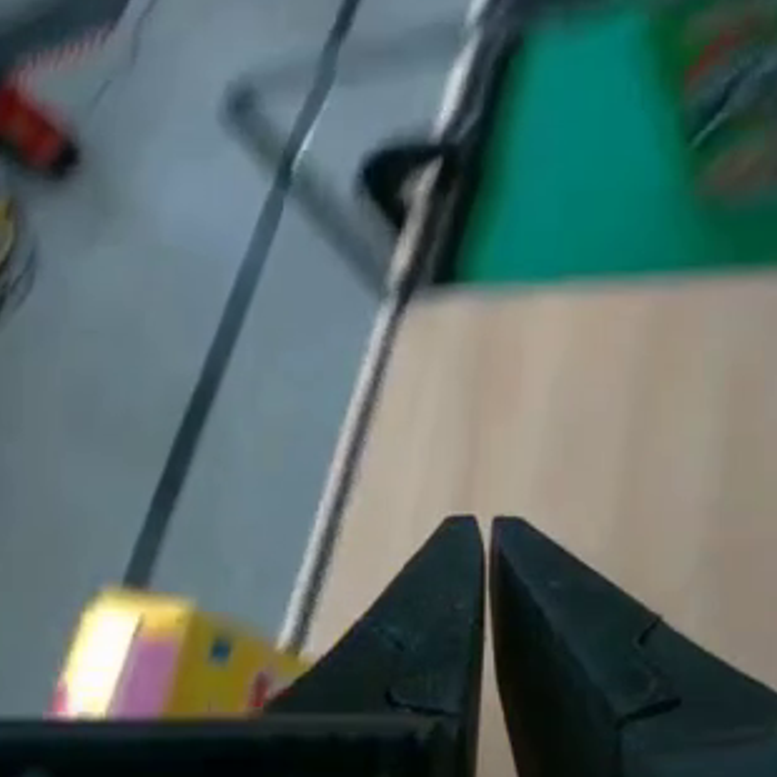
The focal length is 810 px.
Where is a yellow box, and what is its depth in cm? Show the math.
Location: (166, 662)
Opposite edges: (71, 654), (284, 654)
Span in pixels = 284 − 71 = 213 px
Real span ≈ 5.8 cm
Distance = focal length × real span ÷ span in pixels = 810 × 5.8 ÷ 213 = 22.1 cm
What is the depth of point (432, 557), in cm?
9.1
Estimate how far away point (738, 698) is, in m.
0.06
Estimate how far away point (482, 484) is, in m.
0.32
